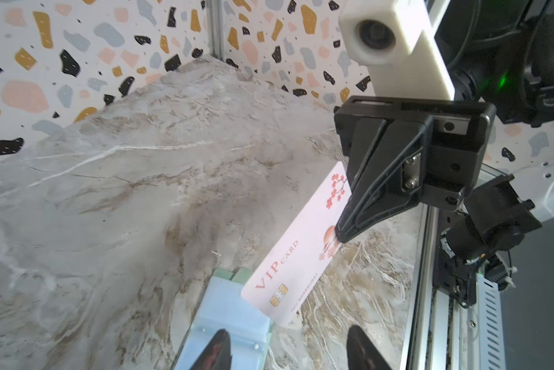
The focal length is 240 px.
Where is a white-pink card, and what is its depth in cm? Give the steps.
Position in the image: (277, 289)
Endpoints: (261, 311), (349, 190)
Span in the image = √((349 - 261)² + (311 - 190)²) = 150 px
Physical span ≈ 8.6 cm
Depth = focal length × physical span / span in the image = 240 × 8.6 / 150 = 13.8 cm
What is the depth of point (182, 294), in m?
0.337
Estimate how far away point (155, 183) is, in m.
0.432
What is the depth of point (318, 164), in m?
0.535
